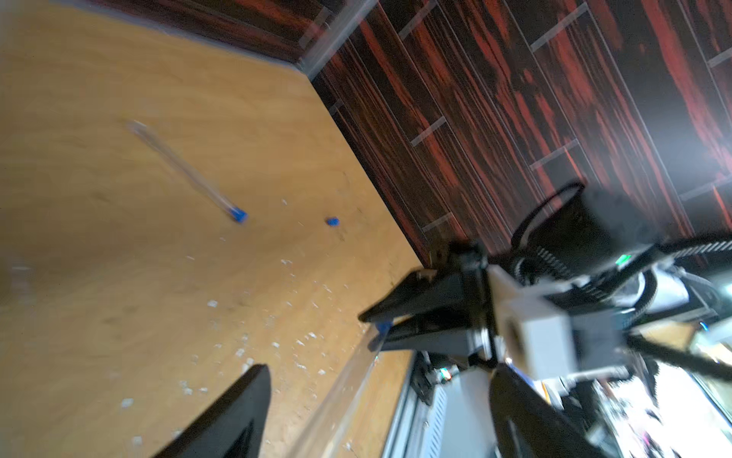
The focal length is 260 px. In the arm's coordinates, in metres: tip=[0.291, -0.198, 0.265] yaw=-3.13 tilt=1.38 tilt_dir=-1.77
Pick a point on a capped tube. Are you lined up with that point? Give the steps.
Capped tube: pixel (186, 170)
Going straight down, the gripper lands: below the picture
Offset right in the picture ≈ -0.116 m
Offset up in the picture ≈ 0.269 m
Picture right, in the arm's axes = (cos(yaw), sin(yaw)) = (cos(-3.13), sin(-3.13)) = (-1.000, -0.012)
Picture up, in the arm's axes = (-sin(yaw), cos(yaw)) = (0.012, -1.000)
Move = offset right · picture right + offset up · picture up = -0.116 · (-1.000, -0.012) + 0.269 · (0.012, -1.000) = (0.119, -0.268) m
Target = tip + move = (0.291, -0.198) + (0.119, -0.268) = (0.410, -0.466) m
Distance to move = √(0.119² + (-0.268)²) = 0.293 m
Lined up (within 0.02 m)? 0.293 ≥ 0.02, so no
